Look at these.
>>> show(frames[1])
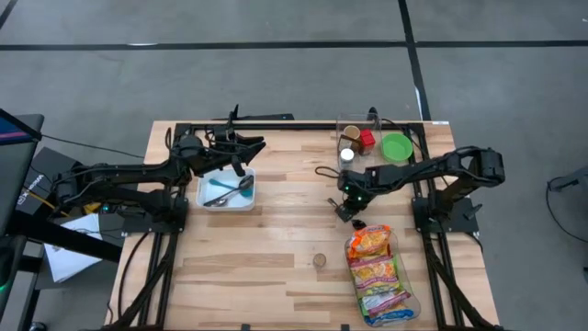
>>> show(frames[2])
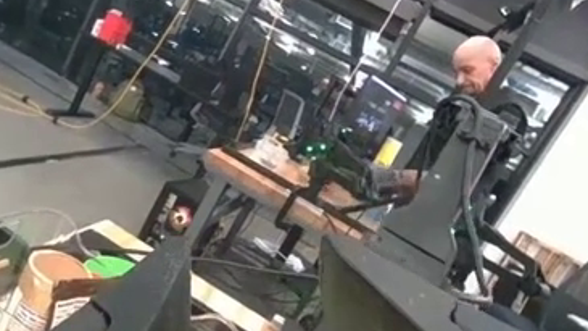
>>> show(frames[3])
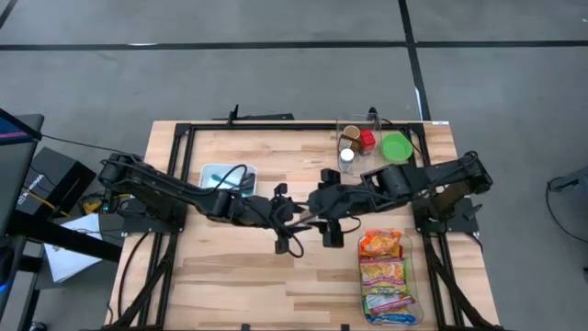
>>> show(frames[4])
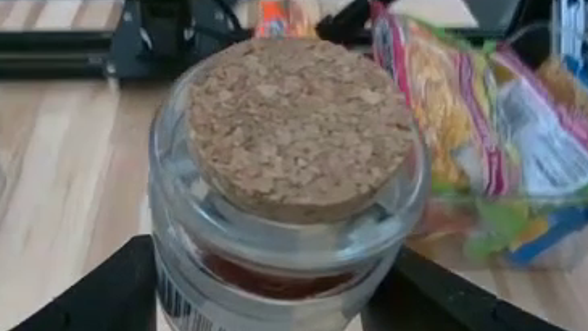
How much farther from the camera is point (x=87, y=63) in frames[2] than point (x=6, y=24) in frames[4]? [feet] 12.8 feet.
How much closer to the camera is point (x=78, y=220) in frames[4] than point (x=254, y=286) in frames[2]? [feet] 7.8 feet.
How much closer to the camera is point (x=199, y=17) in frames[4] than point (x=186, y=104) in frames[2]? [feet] 13.2 feet.
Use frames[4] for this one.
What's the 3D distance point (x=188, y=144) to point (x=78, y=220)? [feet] 1.2 feet.
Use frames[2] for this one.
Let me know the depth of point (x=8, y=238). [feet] 1.7 feet.
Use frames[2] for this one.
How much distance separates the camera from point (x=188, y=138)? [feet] 15.1 feet.
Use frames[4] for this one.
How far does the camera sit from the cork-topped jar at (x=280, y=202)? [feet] 0.2 feet.
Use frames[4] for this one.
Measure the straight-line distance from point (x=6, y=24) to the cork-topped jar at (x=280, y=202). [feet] 2.2 feet.
